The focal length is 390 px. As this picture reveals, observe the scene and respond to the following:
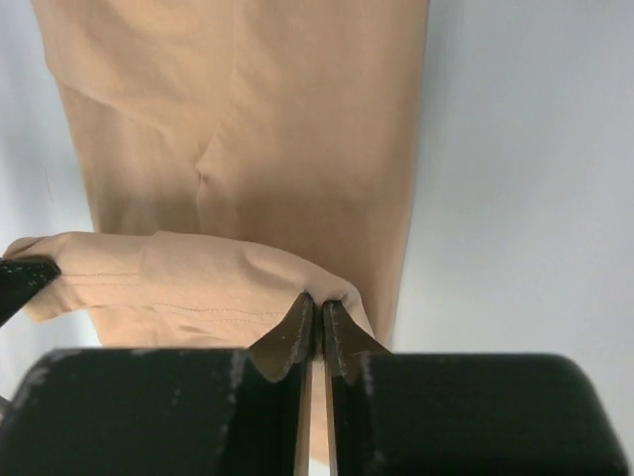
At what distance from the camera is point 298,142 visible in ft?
0.64

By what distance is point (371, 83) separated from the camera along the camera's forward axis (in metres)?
0.17

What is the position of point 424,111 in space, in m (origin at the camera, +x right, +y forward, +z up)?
(0.045, 0.170, 0.057)

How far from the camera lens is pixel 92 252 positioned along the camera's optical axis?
0.21m

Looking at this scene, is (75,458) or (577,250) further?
(577,250)

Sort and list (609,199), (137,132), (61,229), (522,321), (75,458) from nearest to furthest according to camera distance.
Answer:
1. (75,458)
2. (609,199)
3. (522,321)
4. (137,132)
5. (61,229)

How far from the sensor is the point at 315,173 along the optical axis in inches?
7.84

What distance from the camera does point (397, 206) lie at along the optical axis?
0.19 meters

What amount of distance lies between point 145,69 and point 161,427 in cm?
22.9

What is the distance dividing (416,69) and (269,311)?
127 mm

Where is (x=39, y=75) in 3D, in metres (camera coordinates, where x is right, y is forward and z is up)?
(-0.189, 0.257, 0.110)

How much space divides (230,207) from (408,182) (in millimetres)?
101

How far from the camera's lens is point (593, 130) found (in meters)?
0.15

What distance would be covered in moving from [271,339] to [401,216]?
11.2cm

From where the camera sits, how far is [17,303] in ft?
0.68

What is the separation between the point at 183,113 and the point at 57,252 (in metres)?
0.11

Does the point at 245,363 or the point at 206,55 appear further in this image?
the point at 206,55

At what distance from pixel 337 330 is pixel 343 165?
103 mm

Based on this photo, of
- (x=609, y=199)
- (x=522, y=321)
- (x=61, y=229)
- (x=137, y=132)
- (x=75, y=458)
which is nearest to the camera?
(x=75, y=458)

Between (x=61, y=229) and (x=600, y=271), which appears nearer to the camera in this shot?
(x=600, y=271)

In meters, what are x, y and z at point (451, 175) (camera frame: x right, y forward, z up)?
(0.059, 0.177, 0.030)

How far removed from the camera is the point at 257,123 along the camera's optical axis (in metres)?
0.20

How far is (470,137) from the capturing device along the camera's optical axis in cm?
16.7
